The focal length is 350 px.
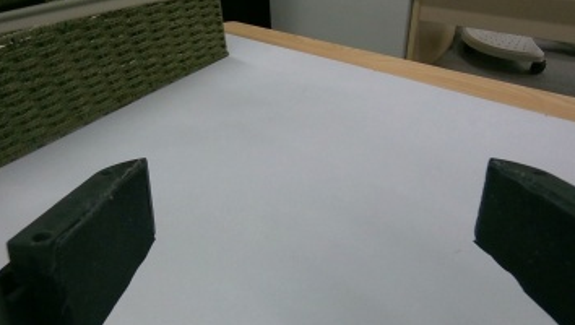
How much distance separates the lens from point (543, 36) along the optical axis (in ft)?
3.880

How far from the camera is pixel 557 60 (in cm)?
169.3

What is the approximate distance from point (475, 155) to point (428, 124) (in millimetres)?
61

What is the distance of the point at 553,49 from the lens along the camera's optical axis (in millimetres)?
1786

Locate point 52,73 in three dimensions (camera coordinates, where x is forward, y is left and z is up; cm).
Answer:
(37.1, 25.3, 9.6)

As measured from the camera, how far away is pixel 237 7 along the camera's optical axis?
146.8 cm

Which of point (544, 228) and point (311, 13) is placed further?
point (311, 13)

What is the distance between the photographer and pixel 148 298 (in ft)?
0.784

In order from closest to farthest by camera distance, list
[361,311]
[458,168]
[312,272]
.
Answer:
[361,311] → [312,272] → [458,168]

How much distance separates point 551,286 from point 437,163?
0.862ft

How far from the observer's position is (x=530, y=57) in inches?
62.47

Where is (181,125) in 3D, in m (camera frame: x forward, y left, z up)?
(0.403, 0.122, 0.042)

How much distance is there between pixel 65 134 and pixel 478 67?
1.825 m

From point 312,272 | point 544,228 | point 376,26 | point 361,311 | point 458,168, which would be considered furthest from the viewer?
point 376,26

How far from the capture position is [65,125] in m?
0.400

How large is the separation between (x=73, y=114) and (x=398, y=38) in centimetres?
138.6

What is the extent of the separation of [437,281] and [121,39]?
1.358 ft

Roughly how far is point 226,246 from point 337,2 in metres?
1.503

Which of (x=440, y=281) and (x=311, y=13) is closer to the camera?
(x=440, y=281)

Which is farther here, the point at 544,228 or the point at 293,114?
the point at 293,114

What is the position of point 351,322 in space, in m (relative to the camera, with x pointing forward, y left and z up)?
(0.217, -0.039, -0.097)

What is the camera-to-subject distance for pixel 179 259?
0.262 meters

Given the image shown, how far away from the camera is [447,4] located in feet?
4.312
